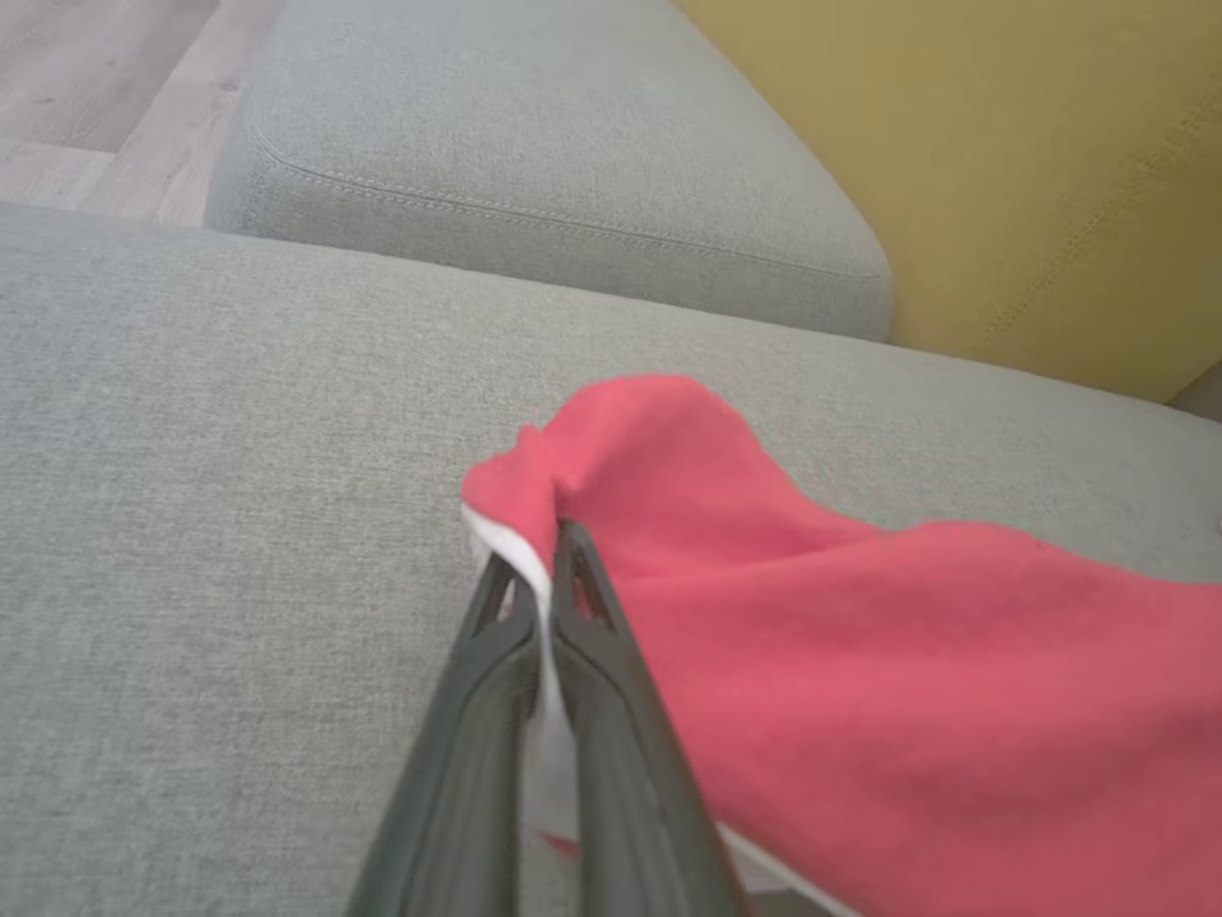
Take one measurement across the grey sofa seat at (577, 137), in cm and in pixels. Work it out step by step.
Physical size: about 51.1 cm
Endpoints: (249, 82), (832, 180)
Size in pixels = sqrt((832 - 249)^2 + (180 - 82)^2) = 591 px
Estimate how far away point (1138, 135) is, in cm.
40.9
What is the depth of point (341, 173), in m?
0.393
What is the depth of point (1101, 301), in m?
0.481
